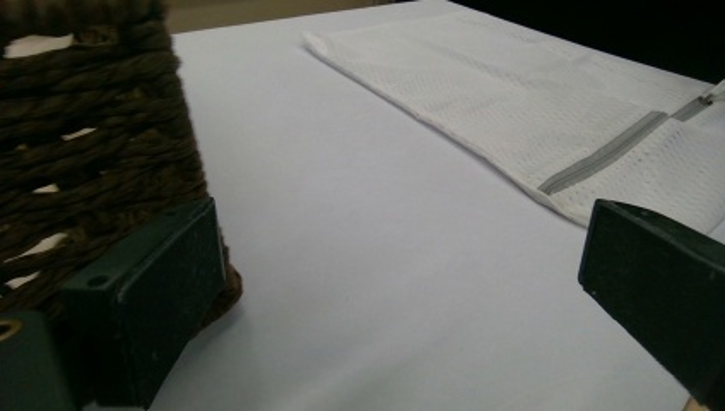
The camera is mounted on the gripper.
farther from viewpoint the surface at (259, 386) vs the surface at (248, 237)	the surface at (248, 237)
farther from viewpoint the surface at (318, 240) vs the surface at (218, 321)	the surface at (318, 240)
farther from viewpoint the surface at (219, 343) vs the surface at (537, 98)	the surface at (537, 98)
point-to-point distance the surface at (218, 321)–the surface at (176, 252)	96 millimetres
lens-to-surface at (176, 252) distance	72 millimetres
